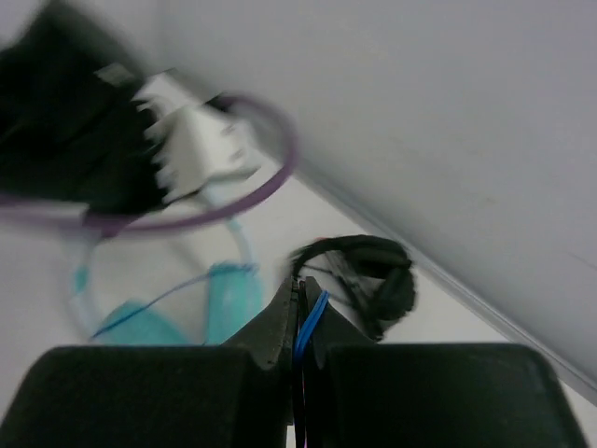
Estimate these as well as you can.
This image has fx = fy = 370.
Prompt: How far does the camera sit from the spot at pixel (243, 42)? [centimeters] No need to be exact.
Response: The spot at pixel (243, 42) sits about 68 cm away.

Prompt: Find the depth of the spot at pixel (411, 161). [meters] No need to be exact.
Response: It's 0.60 m away.

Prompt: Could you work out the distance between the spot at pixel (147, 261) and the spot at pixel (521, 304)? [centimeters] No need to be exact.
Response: 59 cm

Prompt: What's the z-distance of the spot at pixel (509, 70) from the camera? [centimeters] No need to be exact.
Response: About 46 cm.

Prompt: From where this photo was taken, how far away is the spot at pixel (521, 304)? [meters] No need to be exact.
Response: 0.61 m or so.

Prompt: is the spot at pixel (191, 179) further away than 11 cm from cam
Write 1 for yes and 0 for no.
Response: 1

